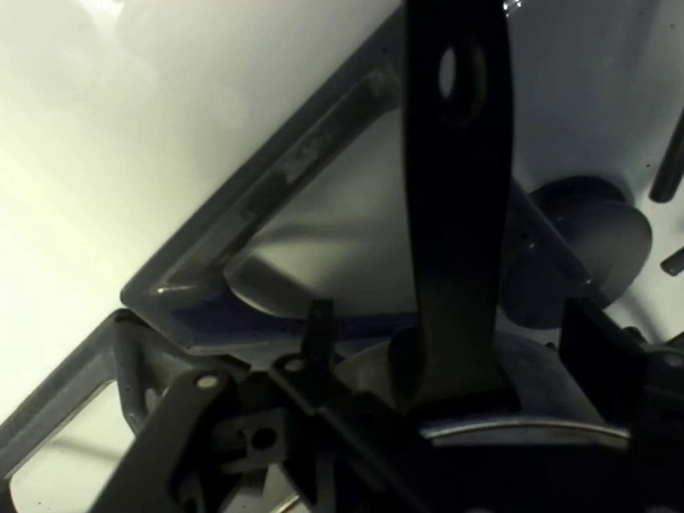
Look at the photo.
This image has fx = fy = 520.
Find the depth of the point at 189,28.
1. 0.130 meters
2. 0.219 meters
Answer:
1.
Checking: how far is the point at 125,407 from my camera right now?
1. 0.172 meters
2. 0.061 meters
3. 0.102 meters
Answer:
1.
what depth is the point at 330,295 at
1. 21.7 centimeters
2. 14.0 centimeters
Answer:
1.
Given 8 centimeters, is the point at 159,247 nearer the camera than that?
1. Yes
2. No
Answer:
2.
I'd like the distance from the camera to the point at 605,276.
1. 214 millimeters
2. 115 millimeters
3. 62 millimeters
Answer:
1.
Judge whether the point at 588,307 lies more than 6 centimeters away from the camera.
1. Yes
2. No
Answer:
1.
